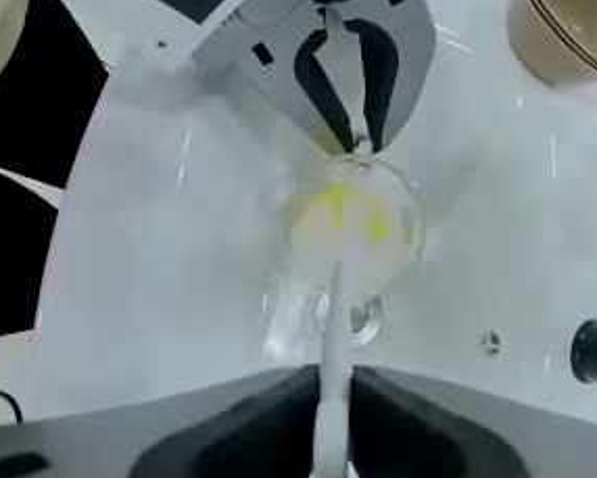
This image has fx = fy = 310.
Does the surface at (264, 247) fall at a range of less than 20 centimeters from the camera?

Yep.

what depth is the surface at (518, 257) at
(Unit: centimetres)

17.3 centimeters.

At which pixel can you see a thin white handle, and how far away, in centimetres? (Use "N/A" if it's out of view.)

(330, 364), 10.6 centimeters

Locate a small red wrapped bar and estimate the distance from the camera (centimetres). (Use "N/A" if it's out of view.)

N/A

